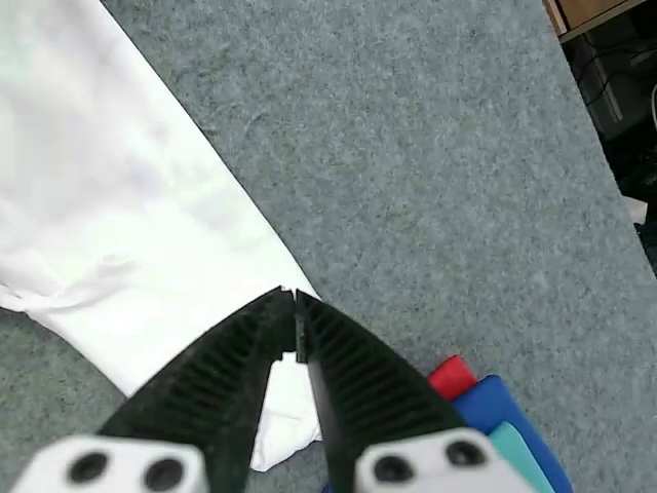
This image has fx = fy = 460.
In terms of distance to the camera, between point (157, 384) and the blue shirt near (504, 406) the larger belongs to the blue shirt near (504, 406).
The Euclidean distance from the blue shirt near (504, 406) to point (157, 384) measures 26.4 cm.
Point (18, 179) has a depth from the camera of 24.7 cm.
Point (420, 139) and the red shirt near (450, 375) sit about 16.4 cm from each other.
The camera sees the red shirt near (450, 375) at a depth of 31.6 cm.
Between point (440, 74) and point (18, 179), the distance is 27.4 cm.
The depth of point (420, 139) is 32.8 cm.
